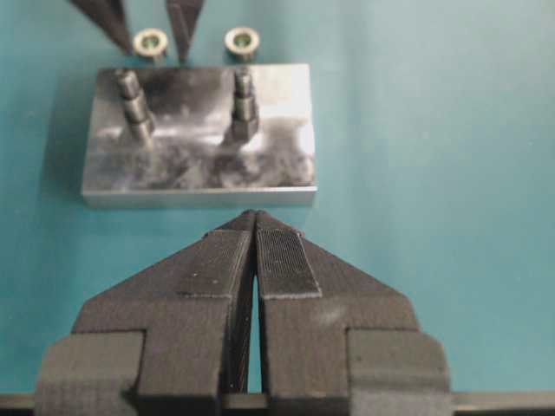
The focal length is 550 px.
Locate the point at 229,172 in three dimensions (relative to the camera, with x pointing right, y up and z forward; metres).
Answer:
(-0.023, 0.020, 0.336)

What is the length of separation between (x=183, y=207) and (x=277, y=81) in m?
0.104

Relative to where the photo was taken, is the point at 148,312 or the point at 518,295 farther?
the point at 518,295

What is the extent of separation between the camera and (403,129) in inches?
14.86

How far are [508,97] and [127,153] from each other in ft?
0.871

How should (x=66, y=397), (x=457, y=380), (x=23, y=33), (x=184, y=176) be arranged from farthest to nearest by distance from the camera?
(x=23, y=33) → (x=184, y=176) → (x=457, y=380) → (x=66, y=397)

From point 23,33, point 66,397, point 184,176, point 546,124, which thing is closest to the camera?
point 66,397

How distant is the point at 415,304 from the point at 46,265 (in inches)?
8.80

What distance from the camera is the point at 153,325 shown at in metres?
0.080

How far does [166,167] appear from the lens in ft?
1.109

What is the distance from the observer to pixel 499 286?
32.9cm

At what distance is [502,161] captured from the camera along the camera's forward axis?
0.366m

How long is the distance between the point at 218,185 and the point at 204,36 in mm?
141

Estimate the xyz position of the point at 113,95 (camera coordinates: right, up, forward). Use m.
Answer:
(-0.101, 0.072, 0.362)

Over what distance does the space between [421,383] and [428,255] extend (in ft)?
0.907

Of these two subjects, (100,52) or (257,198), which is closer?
(257,198)

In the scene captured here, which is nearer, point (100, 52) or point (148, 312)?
point (148, 312)

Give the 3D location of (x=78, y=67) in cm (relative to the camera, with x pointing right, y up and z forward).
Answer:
(-13.8, 10.1, 40.3)

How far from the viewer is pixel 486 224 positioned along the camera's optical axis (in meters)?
0.347

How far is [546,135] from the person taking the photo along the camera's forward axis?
14.76 inches

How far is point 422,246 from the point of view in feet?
1.116

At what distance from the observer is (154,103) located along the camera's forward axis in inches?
14.11
